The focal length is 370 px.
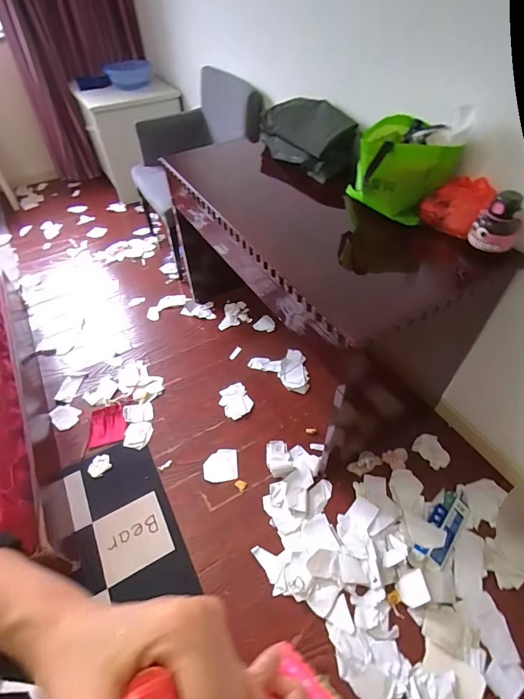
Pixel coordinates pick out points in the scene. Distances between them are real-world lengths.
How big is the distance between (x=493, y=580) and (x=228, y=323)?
138.5 cm

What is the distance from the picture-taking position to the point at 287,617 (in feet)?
3.416

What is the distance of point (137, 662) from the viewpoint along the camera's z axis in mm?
162

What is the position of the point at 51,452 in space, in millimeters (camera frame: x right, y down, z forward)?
(-791, 388, 1377)

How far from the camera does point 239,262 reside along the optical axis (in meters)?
2.047

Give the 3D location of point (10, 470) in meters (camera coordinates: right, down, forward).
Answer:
(-0.677, 0.327, 0.989)

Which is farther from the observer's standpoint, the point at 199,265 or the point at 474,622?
the point at 199,265

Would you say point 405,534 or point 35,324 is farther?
point 35,324

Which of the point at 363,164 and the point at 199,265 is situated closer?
the point at 363,164

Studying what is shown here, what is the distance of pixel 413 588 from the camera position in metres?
1.052

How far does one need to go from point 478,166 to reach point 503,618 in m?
1.249

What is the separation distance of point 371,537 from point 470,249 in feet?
2.963

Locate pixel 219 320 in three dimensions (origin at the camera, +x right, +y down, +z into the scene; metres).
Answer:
(-0.211, -0.143, 1.819)

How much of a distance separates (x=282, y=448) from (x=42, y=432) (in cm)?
93.9

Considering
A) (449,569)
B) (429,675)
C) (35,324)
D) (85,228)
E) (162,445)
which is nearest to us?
(429,675)

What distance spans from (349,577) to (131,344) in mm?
1291

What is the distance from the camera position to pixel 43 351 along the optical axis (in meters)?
1.667

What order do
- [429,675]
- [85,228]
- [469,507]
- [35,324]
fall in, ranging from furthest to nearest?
[85,228] → [35,324] → [469,507] → [429,675]

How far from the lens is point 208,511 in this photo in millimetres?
1248

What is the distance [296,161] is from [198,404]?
100.0cm

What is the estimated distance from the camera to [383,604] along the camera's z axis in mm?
1045

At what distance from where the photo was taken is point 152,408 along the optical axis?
150.5 centimetres

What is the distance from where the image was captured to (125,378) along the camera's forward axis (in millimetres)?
1581
